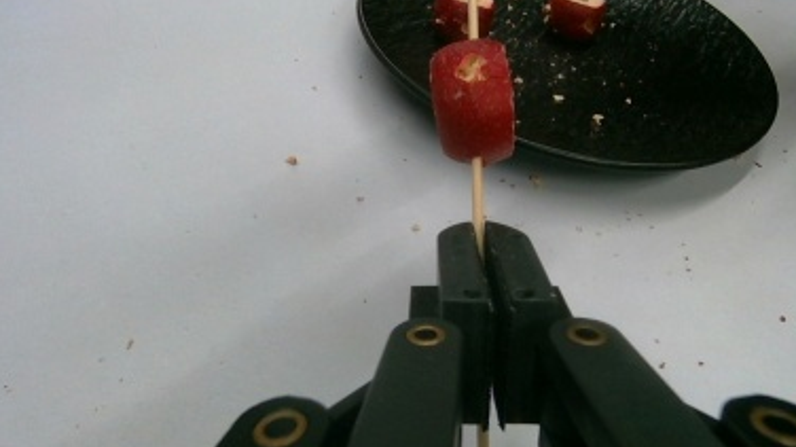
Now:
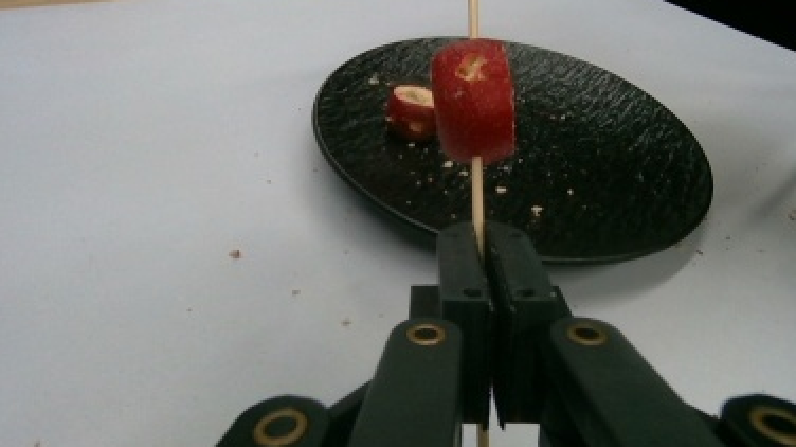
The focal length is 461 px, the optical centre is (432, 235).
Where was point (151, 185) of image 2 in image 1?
[191, 90]
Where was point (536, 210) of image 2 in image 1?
[597, 119]
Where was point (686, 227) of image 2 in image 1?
[754, 136]
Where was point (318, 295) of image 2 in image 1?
[383, 202]
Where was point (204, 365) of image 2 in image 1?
[279, 268]
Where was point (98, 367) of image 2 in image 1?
[173, 270]
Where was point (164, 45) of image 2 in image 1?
out of view
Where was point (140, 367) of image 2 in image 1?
[216, 270]
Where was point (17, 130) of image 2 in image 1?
[37, 30]
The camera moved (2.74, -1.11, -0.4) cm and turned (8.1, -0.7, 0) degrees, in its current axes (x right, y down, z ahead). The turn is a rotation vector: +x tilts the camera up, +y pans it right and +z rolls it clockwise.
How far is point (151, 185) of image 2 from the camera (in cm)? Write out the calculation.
Match in image 1: (191, 90)
Lens distortion: small
With the camera's turn undone = (191, 90) rotated by (-8.1, 0.7, 0) degrees = (206, 160)
Parallax in x = 206 - 151 = 55 px
Pixels from centre = 206 - 432 = -226 px
Depth = (focal length · move right - pixels from centre · move ahead) / parallax = (461 · 2.74 - (-226) · (-0.4)) / 55 = (1263.14 - 90.4) / 55 = 1172.74 / 55 = 21.3 cm
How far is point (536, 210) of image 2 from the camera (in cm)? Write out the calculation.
Match in image 1: (597, 119)
Lens distortion: small
With the camera's turn undone = (597, 119) rotated by (-8.1, 0.7, 0) degrees = (599, 186)
Parallax in x = 599 - 536 = 63 px
Pixels from centre = 599 - 432 = 167 px
Depth = (focal length · move right - pixels from centre · move ahead) / parallax = (461 · 2.74 - 167 · (-0.4)) / 63 = (1263.14 - (-66.8)) / 63 = 1329.94 / 63 = 21.1 cm
